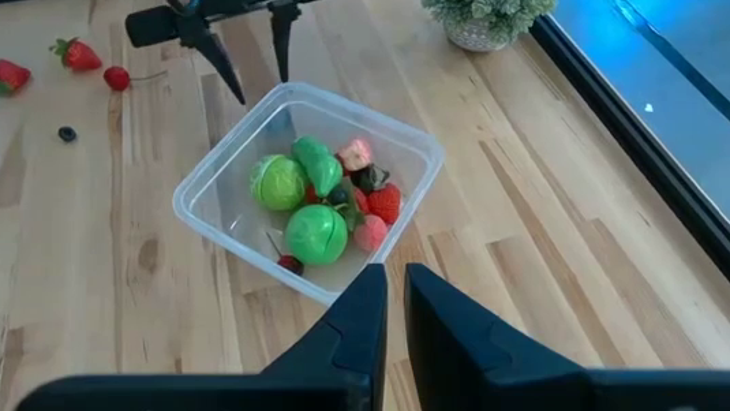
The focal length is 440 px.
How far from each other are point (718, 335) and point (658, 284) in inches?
2.19

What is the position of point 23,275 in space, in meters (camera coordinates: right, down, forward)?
(-0.296, 0.060, 0.372)

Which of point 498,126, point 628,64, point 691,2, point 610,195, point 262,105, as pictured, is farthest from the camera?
point 691,2

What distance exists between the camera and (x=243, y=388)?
0.114 ft

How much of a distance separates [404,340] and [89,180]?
342 mm

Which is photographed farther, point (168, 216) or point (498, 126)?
point (498, 126)

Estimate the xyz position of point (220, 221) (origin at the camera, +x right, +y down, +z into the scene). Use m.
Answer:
(-0.134, 0.015, 0.406)

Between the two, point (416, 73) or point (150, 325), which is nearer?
point (150, 325)

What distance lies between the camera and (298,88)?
1.391ft

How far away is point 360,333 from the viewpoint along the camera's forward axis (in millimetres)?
69

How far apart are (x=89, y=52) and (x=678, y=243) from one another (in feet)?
2.177

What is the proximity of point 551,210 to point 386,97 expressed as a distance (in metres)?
0.218

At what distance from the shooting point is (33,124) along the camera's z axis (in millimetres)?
471

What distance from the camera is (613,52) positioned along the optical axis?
1.972 m

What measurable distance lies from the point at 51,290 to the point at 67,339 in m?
0.051

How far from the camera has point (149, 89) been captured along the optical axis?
1.671ft

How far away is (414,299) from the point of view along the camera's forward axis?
0.302ft

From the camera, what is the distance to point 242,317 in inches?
14.19

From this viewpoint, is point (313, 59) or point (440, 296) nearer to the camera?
point (440, 296)

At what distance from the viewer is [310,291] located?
0.337 m

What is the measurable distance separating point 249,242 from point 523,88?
36.4cm

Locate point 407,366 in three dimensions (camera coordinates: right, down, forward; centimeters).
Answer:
(3.3, 12.6, 34.7)

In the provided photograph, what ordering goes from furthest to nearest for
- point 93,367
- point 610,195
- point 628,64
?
point 628,64, point 610,195, point 93,367
